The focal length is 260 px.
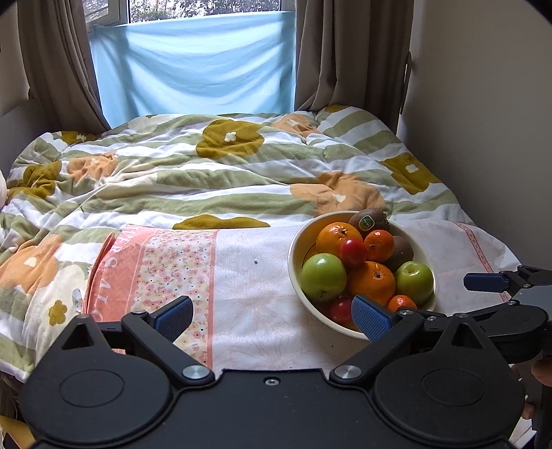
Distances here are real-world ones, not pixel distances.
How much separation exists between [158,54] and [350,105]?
1.07m

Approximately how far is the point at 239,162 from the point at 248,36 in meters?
0.86

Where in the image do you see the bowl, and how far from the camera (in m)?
[296, 242], 0.321 m

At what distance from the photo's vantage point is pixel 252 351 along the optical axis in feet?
0.84

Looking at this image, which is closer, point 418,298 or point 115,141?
point 418,298

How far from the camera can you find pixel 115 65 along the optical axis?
3.297ft

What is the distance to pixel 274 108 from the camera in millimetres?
1354

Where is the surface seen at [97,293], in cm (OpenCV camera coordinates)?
(-23.3, 7.1, 28.2)

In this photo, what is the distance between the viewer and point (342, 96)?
1057 millimetres

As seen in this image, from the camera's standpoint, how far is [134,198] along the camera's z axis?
28.61 inches

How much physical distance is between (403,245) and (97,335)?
0.34 m

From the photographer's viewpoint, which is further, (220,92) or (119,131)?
(220,92)

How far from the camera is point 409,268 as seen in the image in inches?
10.78

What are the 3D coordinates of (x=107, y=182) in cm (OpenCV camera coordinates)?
(-57.9, -20.1, 75.4)

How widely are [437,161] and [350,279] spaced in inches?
43.25

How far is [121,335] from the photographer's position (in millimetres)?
85

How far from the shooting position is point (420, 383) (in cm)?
5.1

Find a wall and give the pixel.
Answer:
(483, 121)

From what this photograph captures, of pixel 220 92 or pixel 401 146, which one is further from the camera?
pixel 220 92
